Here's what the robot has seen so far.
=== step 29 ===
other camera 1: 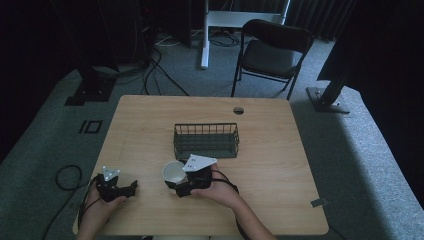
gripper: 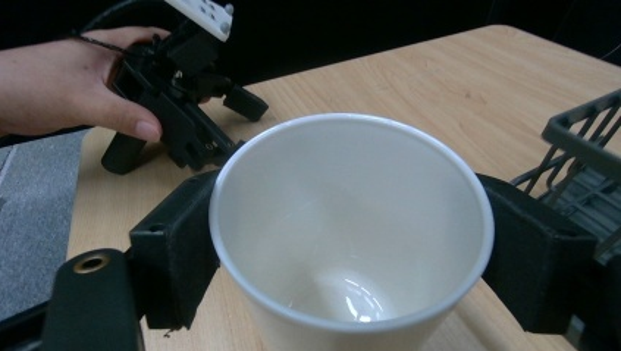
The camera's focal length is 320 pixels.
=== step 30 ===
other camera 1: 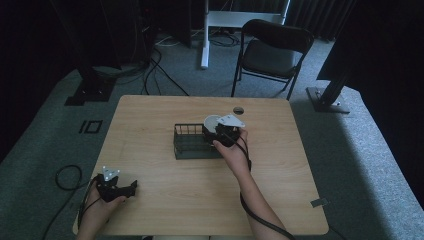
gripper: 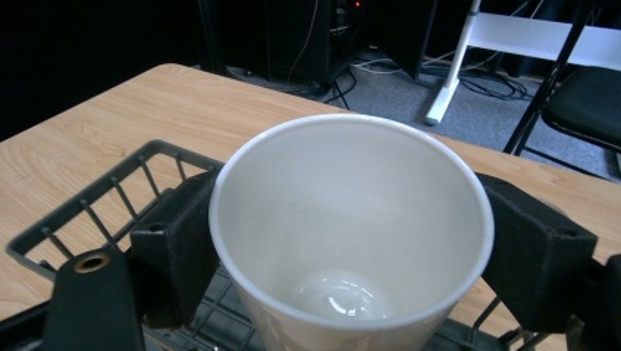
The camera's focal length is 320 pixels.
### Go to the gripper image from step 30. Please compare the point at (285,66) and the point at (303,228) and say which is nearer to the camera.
The point at (303,228).

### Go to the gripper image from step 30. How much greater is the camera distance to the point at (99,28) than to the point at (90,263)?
92.3 cm.

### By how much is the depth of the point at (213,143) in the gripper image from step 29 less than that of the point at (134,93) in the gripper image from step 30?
22.1 cm.

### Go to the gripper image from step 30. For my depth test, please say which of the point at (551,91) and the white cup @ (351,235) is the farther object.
The point at (551,91).

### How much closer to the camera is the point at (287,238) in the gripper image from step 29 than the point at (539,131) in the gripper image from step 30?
129.0 cm.

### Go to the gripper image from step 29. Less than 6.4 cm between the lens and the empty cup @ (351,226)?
No.

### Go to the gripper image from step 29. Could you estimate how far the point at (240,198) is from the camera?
9.6 cm.

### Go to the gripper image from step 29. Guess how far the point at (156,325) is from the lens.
7.0 cm.

